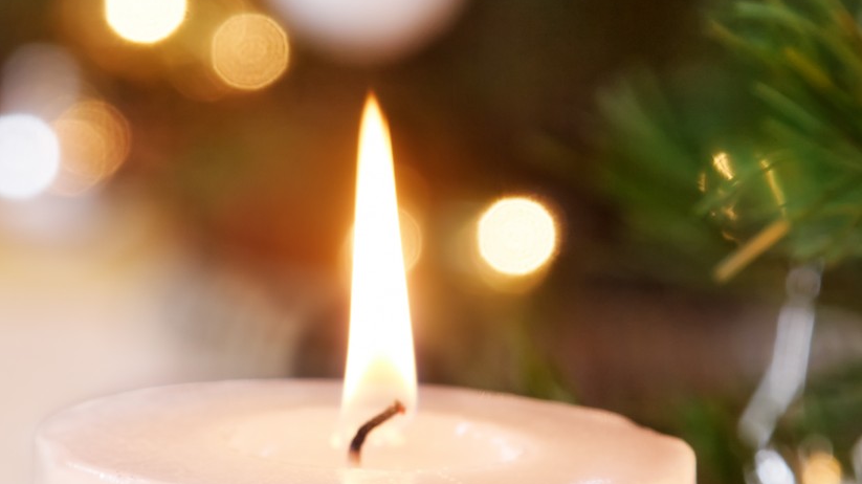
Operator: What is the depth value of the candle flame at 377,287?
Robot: 0.317 meters
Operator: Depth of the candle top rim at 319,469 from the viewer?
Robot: 0.293 meters
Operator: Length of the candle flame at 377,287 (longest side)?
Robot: 0.038 meters
